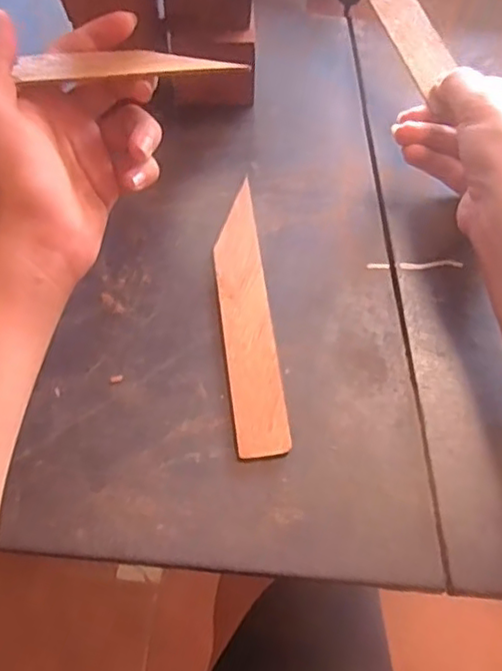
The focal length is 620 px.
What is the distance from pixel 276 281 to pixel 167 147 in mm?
125

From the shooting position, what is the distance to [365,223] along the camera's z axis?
1.282 ft

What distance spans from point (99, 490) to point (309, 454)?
4.29 inches

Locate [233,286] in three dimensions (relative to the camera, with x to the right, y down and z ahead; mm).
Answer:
(-10, -28, 364)

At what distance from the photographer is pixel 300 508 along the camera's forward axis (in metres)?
0.314

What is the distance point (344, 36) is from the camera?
18.20 inches

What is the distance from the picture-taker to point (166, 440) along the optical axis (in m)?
0.329

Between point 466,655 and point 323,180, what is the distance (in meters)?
0.847

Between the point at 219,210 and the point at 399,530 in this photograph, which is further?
the point at 219,210

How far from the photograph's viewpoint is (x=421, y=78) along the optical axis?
0.393 m

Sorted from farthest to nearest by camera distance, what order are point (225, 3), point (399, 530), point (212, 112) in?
point (212, 112) > point (225, 3) > point (399, 530)

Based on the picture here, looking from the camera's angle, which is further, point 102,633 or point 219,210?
point 102,633

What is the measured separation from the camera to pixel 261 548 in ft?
1.005

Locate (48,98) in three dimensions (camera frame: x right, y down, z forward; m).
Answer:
(-0.106, -0.124, 0.324)

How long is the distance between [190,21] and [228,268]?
15.4 centimetres

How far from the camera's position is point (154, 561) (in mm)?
306

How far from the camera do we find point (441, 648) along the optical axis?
976 mm

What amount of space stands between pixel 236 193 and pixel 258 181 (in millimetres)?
18

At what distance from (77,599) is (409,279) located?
0.852 metres

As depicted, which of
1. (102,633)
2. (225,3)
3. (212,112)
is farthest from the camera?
(102,633)

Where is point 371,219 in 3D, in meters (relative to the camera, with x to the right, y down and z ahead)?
(0.076, -0.073, 0.392)

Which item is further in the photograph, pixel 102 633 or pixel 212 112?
pixel 102 633

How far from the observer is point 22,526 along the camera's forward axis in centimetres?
30.9
